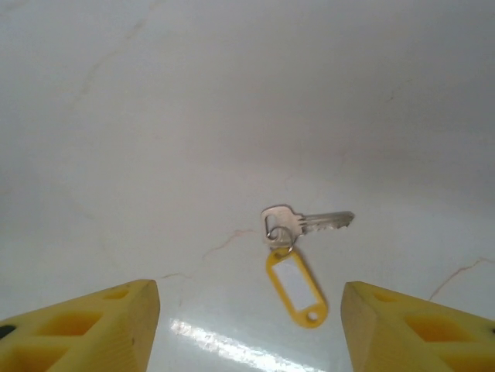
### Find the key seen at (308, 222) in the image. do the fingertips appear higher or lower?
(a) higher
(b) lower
b

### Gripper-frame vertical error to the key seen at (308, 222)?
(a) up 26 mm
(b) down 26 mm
b

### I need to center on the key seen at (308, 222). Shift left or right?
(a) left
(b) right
b

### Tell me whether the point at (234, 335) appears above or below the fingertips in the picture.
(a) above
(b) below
b

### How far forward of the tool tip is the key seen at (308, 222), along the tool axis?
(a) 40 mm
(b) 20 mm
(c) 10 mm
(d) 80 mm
d

